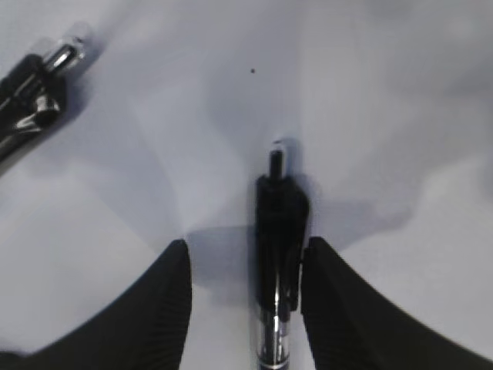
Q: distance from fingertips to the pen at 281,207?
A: The fingertips are 2.2 centimeters from the pen at 281,207.
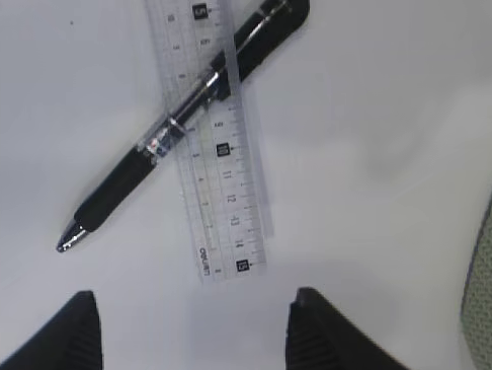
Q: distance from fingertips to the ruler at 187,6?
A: The fingertips are 11.3 centimeters from the ruler at 187,6.
